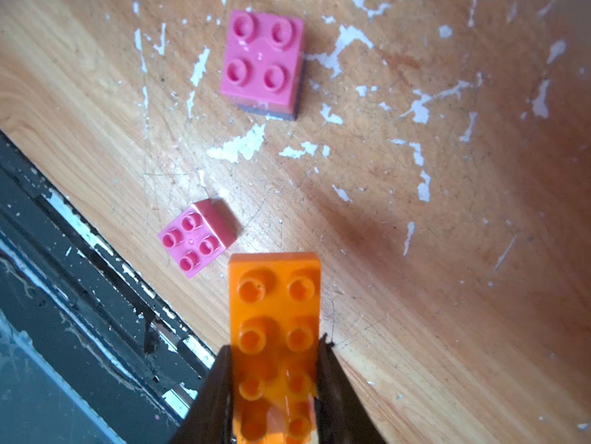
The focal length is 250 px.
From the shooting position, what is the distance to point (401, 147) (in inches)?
5.56

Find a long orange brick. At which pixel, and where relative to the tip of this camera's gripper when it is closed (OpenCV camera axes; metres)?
(274, 300), offset (0.000, -0.025, -0.013)

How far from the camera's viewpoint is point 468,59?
132 millimetres

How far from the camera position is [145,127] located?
14.9 cm

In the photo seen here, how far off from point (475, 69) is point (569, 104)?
0.154ft

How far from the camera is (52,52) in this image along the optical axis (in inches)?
5.69

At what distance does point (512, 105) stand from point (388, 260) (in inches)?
3.77

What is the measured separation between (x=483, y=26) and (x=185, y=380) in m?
0.270

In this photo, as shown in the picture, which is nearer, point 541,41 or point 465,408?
point 541,41

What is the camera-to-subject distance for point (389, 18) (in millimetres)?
130

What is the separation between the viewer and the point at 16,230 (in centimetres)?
17.1

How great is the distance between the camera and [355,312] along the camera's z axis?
0.160 metres

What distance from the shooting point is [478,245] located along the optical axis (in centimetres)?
14.8

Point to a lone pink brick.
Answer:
(195, 236)

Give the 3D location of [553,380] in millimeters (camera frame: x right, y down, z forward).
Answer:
(149, 86, 159)

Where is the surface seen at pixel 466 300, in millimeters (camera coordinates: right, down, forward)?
(99, 42, 154)

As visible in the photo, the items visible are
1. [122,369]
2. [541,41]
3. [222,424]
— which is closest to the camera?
[222,424]

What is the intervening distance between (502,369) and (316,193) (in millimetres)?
149

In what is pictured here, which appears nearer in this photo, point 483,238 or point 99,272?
point 483,238
